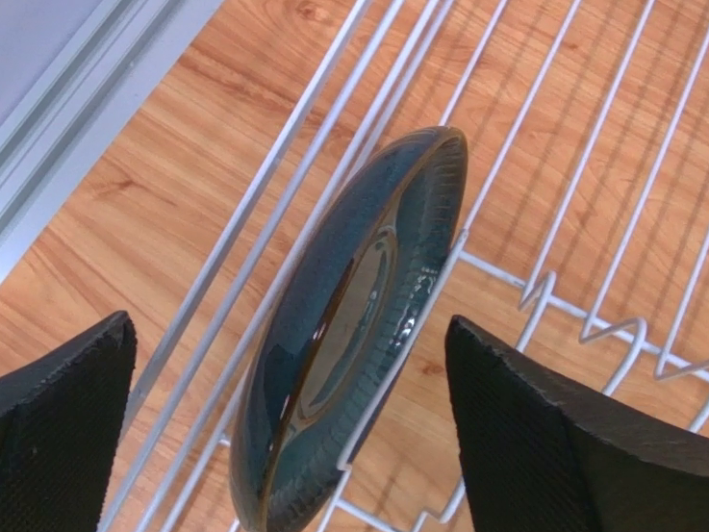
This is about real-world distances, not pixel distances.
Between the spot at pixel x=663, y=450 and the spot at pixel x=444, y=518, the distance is 20.0 cm.
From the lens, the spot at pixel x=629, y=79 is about 31.5 cm away.
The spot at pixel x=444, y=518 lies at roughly 26.0 cm from the camera.
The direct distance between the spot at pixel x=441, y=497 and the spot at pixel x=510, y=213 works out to 12.8 cm.
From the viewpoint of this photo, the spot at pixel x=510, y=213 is 29.3 cm away.
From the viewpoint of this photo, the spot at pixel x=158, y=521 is 24.8 cm away.
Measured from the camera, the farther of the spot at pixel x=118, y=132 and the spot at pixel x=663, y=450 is the spot at pixel x=118, y=132.
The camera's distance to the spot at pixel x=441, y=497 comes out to 26.4 cm.
